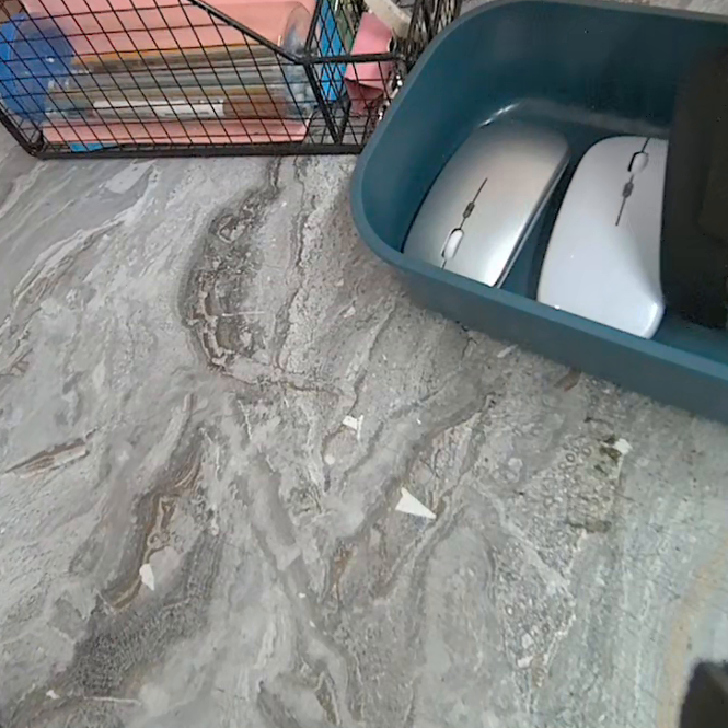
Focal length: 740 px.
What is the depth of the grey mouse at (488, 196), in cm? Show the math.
Actual span ≈ 5.4 cm
Endpoints: (442, 171), (533, 221)
Span in pixels = √((533 - 442)² + (221 - 171)²) = 104 px
Distance = focal length · actual span / span in pixels = 740 · 5.4 / 104 = 38.4 cm
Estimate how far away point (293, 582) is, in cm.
32.7
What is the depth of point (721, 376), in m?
0.255
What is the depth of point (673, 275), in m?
0.303
